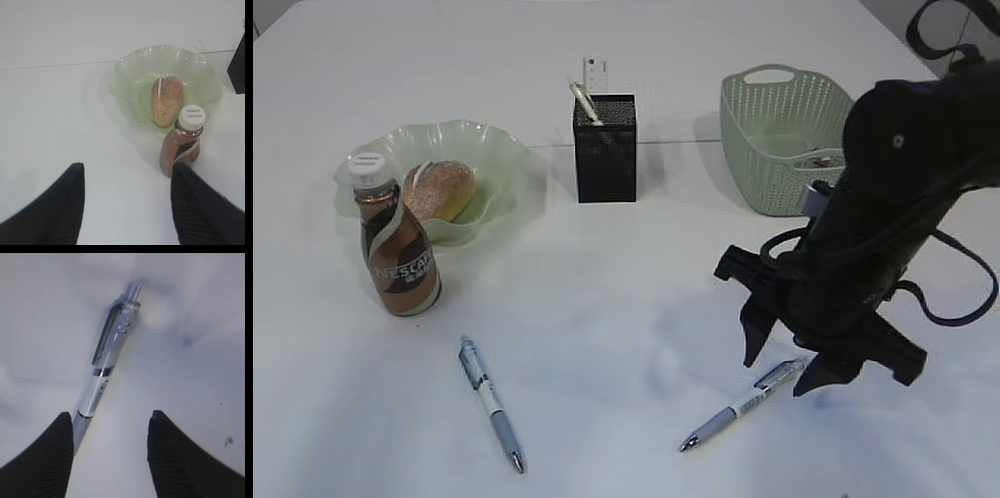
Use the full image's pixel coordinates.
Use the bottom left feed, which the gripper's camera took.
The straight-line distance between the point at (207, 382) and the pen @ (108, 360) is 6.6 centimetres.
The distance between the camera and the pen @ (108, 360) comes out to 15.8 centimetres.
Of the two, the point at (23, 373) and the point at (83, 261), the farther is the point at (23, 373).
